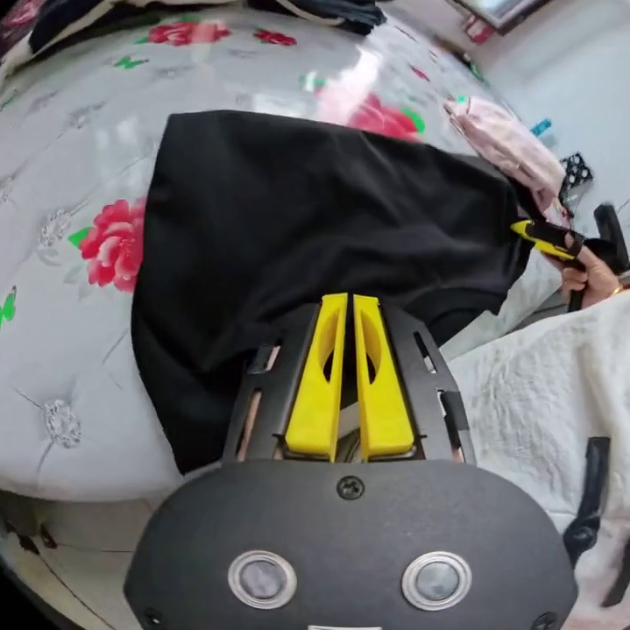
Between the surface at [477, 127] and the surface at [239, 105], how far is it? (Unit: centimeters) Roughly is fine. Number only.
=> 55
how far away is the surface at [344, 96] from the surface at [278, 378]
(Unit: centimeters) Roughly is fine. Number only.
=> 40
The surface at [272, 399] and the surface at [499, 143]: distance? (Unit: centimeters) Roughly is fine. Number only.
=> 69
